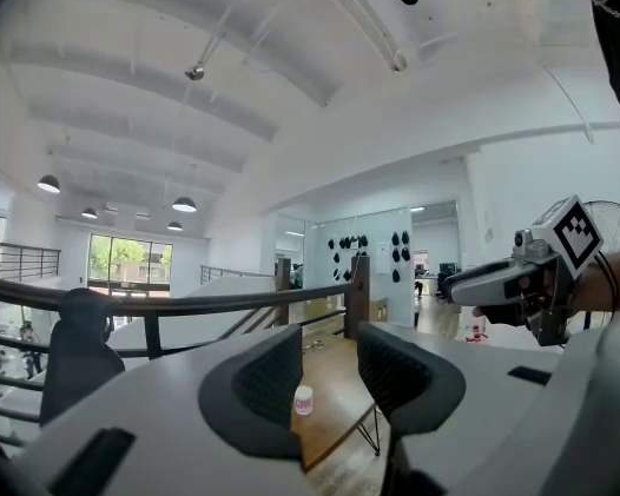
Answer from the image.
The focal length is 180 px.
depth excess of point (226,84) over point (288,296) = 89 cm
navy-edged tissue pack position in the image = Not visible
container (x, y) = (303,401)
